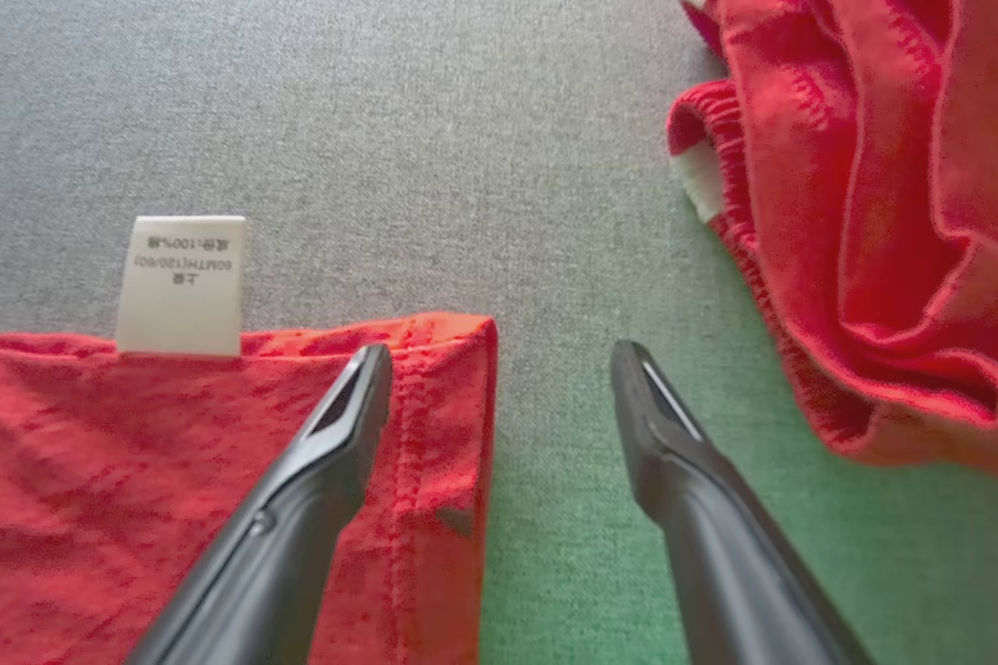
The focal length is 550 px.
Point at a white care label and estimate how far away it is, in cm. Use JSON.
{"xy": [182, 283], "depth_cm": 13.3}
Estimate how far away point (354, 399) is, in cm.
9.1
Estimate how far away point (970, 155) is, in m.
0.087
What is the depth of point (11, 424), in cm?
11.9
